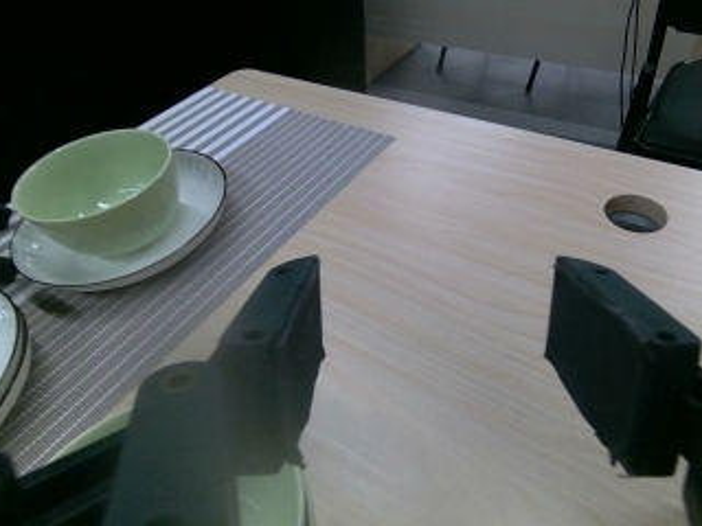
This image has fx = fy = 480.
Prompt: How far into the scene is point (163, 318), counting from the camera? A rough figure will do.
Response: Roughly 38 cm.

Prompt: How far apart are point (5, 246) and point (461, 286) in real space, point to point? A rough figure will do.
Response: Roughly 42 cm.

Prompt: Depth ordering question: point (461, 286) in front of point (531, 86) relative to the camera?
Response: Yes.

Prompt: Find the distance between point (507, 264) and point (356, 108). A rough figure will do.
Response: Roughly 30 cm.

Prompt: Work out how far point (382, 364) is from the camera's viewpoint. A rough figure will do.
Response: Roughly 32 cm.

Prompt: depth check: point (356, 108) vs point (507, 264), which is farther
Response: Point (356, 108).

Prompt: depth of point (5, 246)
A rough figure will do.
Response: Roughly 47 cm.

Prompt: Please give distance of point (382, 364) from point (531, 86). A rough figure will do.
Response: Roughly 184 cm.

